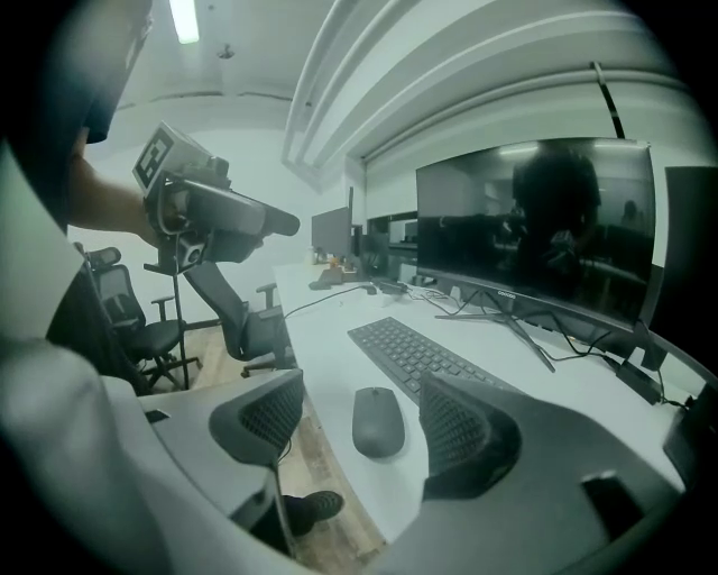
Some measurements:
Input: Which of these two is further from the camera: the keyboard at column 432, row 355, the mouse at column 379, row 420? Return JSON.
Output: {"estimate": "keyboard"}
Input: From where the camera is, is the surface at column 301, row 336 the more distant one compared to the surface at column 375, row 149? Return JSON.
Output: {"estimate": false}
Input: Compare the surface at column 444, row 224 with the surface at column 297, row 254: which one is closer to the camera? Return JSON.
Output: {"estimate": "surface at column 444, row 224"}
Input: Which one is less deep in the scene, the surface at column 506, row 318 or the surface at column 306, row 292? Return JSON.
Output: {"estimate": "surface at column 506, row 318"}
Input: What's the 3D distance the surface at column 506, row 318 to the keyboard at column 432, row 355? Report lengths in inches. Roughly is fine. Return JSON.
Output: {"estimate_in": 12}
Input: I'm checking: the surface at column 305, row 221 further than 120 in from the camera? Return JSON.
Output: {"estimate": false}
